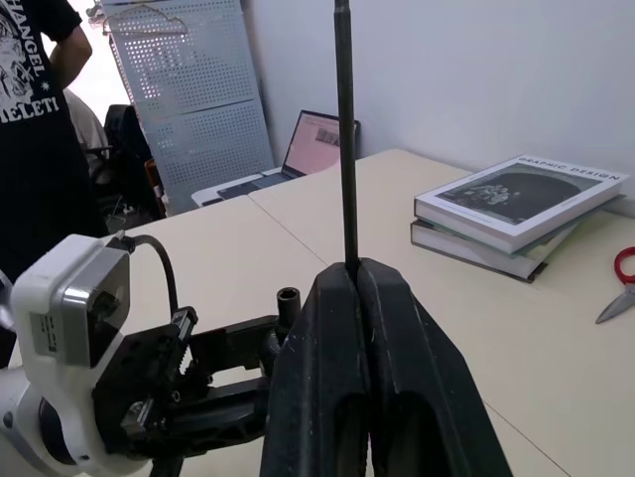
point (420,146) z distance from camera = 0.858 m.
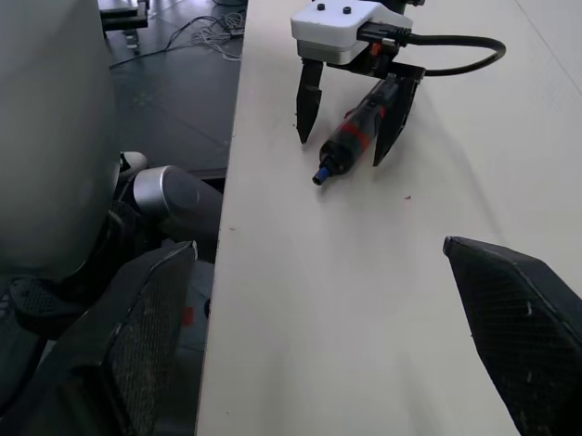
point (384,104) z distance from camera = 0.330 m.
